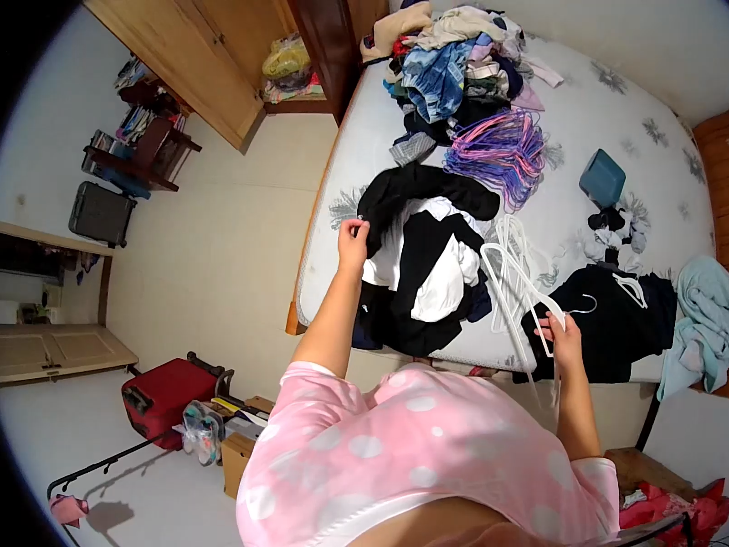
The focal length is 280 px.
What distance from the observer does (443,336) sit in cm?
84.5

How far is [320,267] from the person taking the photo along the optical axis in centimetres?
96.9

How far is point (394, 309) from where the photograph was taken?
0.82 m

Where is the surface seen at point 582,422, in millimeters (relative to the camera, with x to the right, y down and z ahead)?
(371, 264, 325)

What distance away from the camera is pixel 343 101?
1.05 metres

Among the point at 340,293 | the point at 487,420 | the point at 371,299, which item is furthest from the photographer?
the point at 371,299

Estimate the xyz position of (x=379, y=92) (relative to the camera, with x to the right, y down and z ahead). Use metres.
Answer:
(0.036, -0.752, 0.991)

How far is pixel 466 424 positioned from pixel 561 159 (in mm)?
1138

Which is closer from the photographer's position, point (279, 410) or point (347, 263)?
point (279, 410)

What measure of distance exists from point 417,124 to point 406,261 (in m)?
0.55

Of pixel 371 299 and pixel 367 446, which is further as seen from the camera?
pixel 371 299

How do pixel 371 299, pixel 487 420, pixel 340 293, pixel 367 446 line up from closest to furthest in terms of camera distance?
pixel 367 446
pixel 487 420
pixel 340 293
pixel 371 299

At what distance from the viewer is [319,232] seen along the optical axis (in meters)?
0.99

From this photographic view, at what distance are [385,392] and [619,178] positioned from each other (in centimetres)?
121.2

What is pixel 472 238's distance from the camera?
814 mm

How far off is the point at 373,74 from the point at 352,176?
1.757 feet

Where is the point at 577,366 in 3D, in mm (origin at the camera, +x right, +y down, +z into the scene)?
(375, 167, 371)

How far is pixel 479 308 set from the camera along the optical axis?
85.4 cm

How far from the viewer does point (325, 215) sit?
99.5 cm

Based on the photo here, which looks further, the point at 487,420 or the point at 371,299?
the point at 371,299

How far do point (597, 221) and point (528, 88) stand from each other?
0.68 meters

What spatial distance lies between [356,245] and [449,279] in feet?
1.04

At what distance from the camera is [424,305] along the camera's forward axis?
0.77 metres
